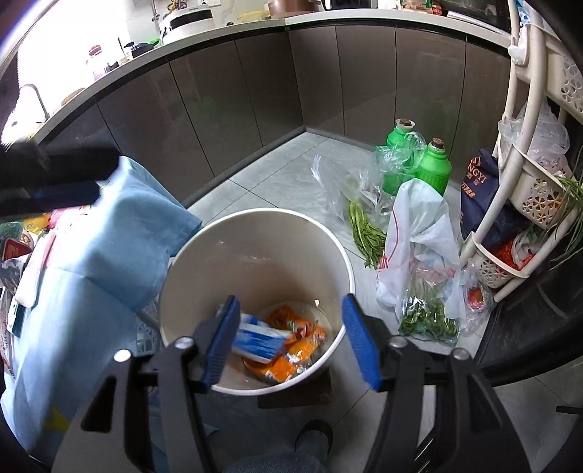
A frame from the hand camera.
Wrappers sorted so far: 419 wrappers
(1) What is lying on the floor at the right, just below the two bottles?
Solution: Plastic bags with leafy greens
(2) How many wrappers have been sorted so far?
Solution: 419 wrappers
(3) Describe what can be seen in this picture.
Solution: A gripper is held over a kitchen floor with a round white bin holding some wrappers, bags of green vegetables, two green bottles, a basket rack and a light blue cloth at the left.
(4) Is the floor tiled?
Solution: Yes, the floor is covered in grey tiles.
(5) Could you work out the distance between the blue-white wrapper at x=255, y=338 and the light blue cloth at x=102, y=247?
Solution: 0.22 m
